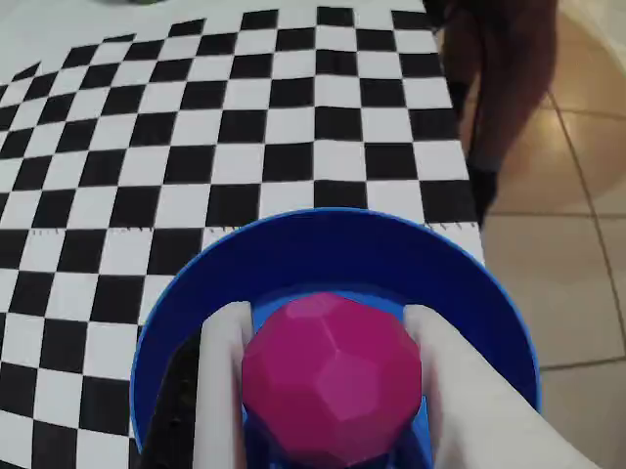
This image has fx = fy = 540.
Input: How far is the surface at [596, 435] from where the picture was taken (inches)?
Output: 33.9
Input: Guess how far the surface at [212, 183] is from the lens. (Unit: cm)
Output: 20.2
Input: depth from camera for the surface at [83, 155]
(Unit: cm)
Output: 20.8
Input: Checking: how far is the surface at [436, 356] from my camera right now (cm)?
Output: 9.4
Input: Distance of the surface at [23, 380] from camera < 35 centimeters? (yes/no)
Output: yes
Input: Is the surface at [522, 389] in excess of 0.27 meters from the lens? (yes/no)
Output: no
